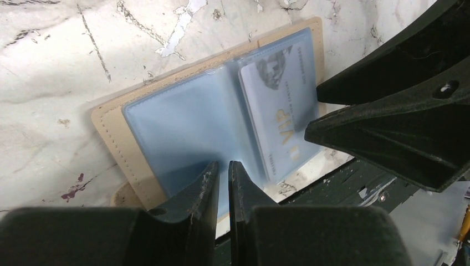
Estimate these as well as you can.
how far sideways is the card holder located at [193, 122] from the tool tip
Give it in inches.

Left: 0.7in.

How far away along the pointing direction is the card holder located at [193, 122] from the gripper fingertips? Give it in inches.

0.5in.

